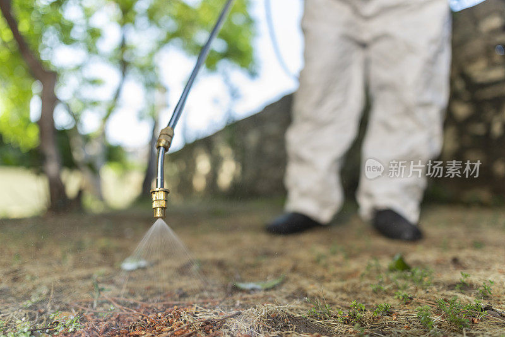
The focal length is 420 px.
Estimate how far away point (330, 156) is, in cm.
128.3
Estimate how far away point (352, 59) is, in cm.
127.7
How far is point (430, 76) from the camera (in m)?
1.149
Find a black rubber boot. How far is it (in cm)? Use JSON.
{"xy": [291, 224], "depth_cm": 125.5}
